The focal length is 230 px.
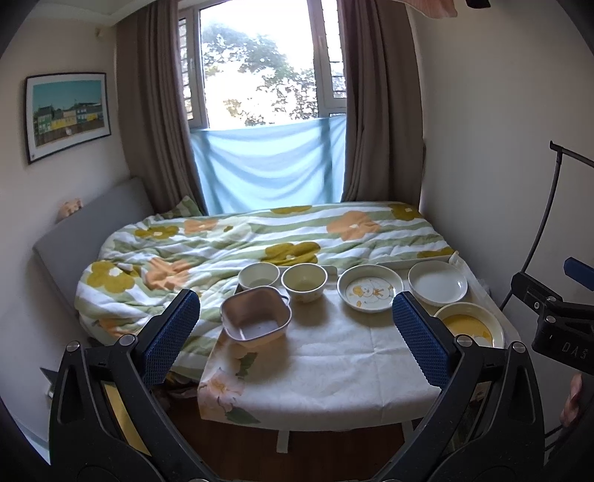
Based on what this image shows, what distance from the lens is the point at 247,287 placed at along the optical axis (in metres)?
0.546

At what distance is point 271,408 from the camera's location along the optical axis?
0.303 metres

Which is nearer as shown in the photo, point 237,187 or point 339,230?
point 339,230

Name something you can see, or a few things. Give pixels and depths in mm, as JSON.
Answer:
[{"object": "plain white plate", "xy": [437, 283], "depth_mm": 532}, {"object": "small cloth-covered table", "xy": [334, 356], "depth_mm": 397}, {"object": "white tray", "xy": [416, 263], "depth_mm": 594}, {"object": "yellow cartoon plate", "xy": [470, 328], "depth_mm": 367}, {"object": "flowered quilt", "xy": [260, 237], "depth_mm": 1211}, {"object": "pink square bowl", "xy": [255, 318], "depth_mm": 509}]

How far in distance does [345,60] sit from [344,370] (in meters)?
1.549

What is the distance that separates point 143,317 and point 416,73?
1.977 m

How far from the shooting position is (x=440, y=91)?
0.936m

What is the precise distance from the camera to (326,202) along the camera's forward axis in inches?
68.67

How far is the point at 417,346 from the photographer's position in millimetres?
84

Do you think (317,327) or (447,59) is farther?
(447,59)

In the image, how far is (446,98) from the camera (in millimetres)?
895

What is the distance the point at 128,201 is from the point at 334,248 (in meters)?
1.393

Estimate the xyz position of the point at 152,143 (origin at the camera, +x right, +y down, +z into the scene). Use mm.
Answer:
(-1092, -628, 1388)

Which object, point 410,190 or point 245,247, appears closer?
point 245,247

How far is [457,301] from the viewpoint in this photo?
43.8 centimetres

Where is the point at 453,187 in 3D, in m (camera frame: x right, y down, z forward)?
(0.854, -0.212, 1.028)

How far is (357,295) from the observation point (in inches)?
21.54

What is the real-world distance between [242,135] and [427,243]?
1384 millimetres
